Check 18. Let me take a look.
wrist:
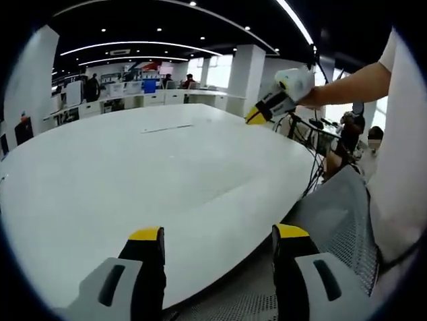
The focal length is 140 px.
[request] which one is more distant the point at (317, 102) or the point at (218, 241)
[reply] Of the two, the point at (317, 102) and the point at (218, 241), the farther is the point at (317, 102).
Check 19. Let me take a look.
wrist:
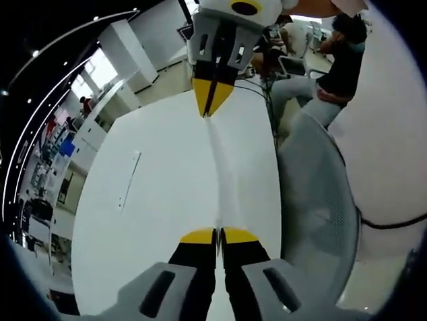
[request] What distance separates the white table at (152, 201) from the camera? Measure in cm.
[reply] Measured from the camera, the white table at (152, 201) is 45.3 cm away.
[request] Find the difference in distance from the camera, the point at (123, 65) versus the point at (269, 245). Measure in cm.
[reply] The depth of the point at (123, 65) exceeds that of the point at (269, 245) by 248.4 cm.
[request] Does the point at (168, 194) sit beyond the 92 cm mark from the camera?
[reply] no
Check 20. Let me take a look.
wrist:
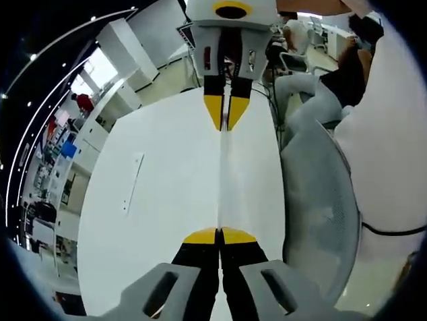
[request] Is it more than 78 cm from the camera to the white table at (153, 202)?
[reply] no
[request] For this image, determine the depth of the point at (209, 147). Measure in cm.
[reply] The depth of the point at (209, 147) is 50.6 cm.
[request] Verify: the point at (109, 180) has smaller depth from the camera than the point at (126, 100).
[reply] yes
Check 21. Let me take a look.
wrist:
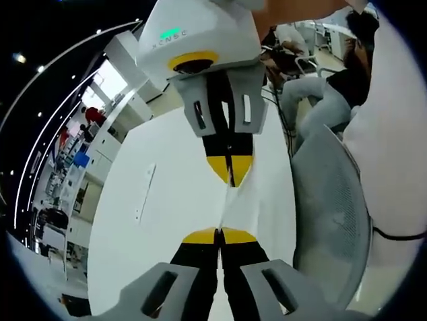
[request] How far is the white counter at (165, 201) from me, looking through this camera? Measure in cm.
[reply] The image puts the white counter at (165, 201) at a depth of 50.7 cm.
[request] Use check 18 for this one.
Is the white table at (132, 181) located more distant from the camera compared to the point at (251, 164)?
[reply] no
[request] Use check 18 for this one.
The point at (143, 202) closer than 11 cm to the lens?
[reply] no
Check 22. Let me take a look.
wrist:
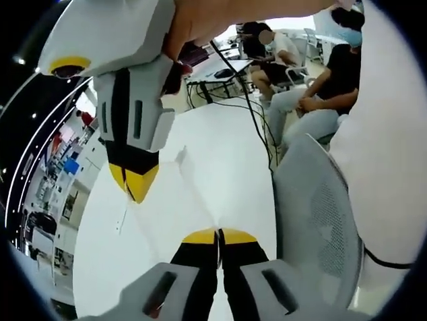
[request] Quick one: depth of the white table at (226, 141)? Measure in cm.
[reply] In camera coordinates, the white table at (226, 141) has a depth of 52.7 cm.
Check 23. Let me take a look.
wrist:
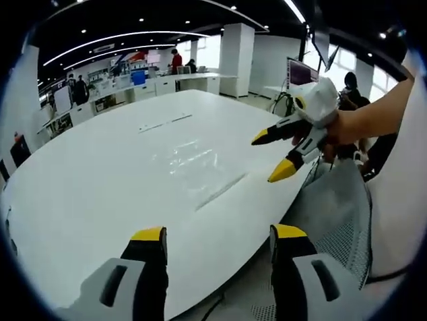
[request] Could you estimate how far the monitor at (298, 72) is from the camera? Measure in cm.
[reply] The distance between the lens and the monitor at (298, 72) is 67.0 cm.
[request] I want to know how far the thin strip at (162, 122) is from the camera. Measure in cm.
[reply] The estimated depth of the thin strip at (162, 122) from the camera is 60.4 cm.
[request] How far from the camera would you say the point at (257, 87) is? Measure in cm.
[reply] The point at (257, 87) has a depth from the camera of 441.6 cm.
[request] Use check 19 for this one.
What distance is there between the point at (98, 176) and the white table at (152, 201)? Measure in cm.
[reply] In the real scene, the point at (98, 176) and the white table at (152, 201) are separated by 55.4 cm, point to point.
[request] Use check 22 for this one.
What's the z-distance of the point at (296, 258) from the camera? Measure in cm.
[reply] The distance between the lens and the point at (296, 258) is 21.1 cm.
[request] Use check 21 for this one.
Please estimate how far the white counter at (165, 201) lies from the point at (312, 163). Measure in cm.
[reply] The actual distance between the white counter at (165, 201) and the point at (312, 163) is close to 49.9 cm.
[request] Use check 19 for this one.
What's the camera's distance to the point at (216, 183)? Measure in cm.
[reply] Measured from the camera, the point at (216, 183) is 41.8 cm away.
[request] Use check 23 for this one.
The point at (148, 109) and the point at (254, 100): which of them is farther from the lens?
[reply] Checking the point at (148, 109) against the point at (254, 100), the farther from the camera turns out to be the point at (254, 100).
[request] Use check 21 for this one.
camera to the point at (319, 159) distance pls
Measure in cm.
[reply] The point at (319, 159) appears at a camera distance of 26.3 cm.
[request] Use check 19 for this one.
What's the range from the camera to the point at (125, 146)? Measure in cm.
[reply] The distance between the lens and the point at (125, 146) is 71.2 cm.
